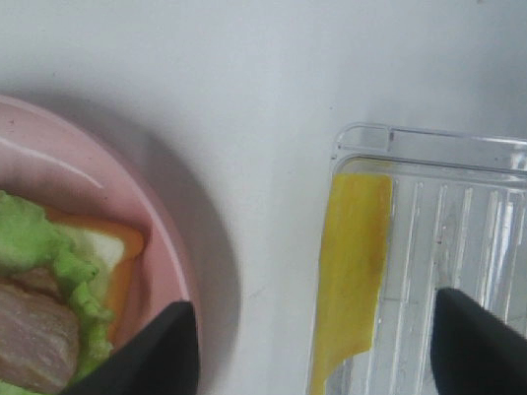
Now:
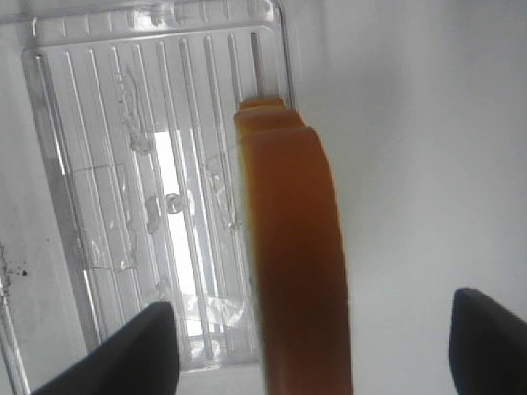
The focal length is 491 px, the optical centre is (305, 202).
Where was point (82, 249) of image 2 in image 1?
[343, 380]
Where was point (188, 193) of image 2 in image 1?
hidden
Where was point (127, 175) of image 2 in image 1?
[417, 315]
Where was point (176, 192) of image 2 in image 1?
hidden
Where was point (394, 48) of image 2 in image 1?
out of view
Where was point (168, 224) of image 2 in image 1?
hidden
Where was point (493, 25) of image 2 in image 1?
out of view
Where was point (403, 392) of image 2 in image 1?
out of view
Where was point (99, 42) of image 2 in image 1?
[433, 179]
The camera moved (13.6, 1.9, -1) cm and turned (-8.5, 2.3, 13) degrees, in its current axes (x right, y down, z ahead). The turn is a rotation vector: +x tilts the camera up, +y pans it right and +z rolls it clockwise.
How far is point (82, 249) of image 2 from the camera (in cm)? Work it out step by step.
In image 1: (343, 380)
Lens distortion: small
Corrected for the turn = (343, 380) rotated by (8.5, -2.3, -13) degrees = (352, 291)
Parallax in x = 352 − 82 = 270 px
Pixels from centre = 352 − 305 = 47 px
Depth = (focal length × move right − pixels from centre × move ahead) / parallax = (491 × 13.6 − 47 × (-1)) / 270 = (6677.6 − (-47)) / 270 = 6724.6 / 270 = 24.9 cm
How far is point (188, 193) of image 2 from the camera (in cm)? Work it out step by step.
In image 1: hidden, so can't triangulate
Depth ≈ 24.4 cm
